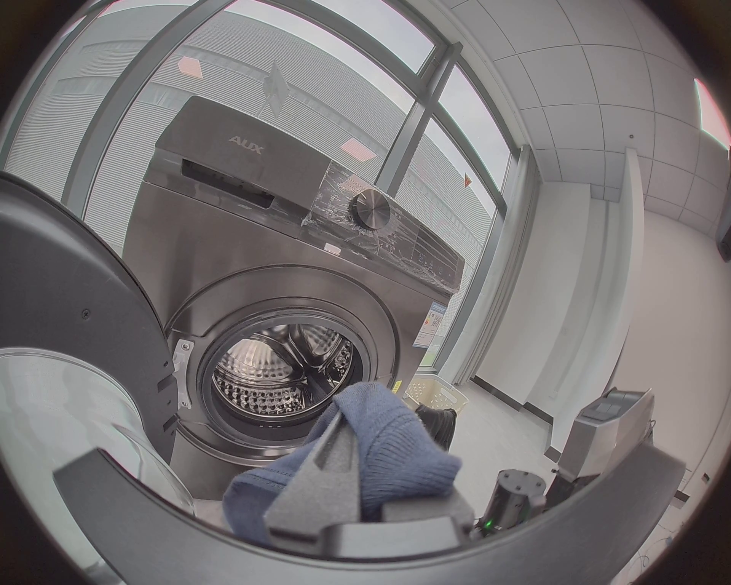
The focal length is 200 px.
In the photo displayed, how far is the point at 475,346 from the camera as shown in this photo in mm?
1847

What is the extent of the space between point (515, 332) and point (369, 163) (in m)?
2.328

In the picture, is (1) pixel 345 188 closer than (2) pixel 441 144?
Yes

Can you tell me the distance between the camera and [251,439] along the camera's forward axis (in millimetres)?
299

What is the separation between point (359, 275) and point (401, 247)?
0.287ft

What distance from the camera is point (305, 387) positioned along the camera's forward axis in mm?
623

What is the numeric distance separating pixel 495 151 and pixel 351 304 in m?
2.425

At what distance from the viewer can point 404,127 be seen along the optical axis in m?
1.025

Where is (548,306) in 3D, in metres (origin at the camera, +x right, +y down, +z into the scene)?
(2.089, 0.159, 1.755)

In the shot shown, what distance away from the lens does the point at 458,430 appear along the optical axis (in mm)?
1094

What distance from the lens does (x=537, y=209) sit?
1957mm

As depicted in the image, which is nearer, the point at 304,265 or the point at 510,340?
the point at 304,265

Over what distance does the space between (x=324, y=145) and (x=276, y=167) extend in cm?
92.8

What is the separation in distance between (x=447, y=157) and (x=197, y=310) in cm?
175.1

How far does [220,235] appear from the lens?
0.198 m

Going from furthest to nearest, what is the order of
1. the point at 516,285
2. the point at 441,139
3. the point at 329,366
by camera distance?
1. the point at 516,285
2. the point at 441,139
3. the point at 329,366

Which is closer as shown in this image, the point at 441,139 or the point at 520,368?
the point at 441,139

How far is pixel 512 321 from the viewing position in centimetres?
202.0

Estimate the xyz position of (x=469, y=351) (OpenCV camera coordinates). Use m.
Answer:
(1.028, 0.587, 1.781)

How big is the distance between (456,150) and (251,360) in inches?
75.41

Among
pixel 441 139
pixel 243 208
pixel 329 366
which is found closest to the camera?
pixel 243 208

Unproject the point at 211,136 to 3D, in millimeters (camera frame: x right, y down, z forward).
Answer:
(-174, -176, 151)

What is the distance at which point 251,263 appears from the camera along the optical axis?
0.228 meters
